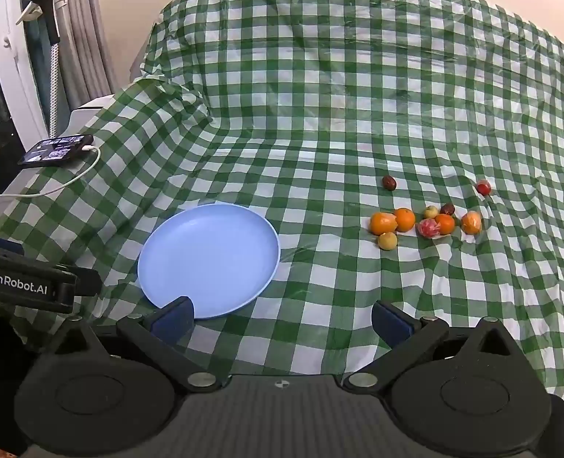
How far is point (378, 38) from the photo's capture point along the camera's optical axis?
1.623 feet

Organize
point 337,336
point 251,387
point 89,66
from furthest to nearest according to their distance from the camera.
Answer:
1. point 89,66
2. point 337,336
3. point 251,387

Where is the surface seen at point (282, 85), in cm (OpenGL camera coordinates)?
(0.2, 34.0, -58.5)

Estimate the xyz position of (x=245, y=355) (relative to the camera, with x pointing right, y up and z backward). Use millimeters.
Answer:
(-41, -140, -279)

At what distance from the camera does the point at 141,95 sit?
0.482 m

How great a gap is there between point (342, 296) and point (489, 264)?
0.250 meters

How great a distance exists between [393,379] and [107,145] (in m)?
0.508

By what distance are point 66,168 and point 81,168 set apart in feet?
0.085

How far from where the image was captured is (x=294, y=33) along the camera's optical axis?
20.53 inches

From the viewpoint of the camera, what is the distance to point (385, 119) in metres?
0.574

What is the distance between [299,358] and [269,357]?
0.032 metres

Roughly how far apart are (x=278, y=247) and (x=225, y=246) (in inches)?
3.31

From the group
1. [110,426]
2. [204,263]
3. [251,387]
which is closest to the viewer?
[110,426]

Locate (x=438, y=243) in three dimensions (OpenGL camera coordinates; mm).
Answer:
(240, -21, -371)

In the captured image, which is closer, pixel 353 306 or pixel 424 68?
pixel 353 306

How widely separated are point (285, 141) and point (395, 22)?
0.407 m

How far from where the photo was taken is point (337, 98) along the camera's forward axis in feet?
1.907

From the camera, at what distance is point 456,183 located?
0.474 metres

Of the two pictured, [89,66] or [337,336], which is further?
[89,66]

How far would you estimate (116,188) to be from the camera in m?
0.398

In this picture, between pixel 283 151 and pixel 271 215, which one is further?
pixel 283 151

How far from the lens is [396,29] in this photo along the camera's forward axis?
472mm

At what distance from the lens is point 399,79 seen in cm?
53.6
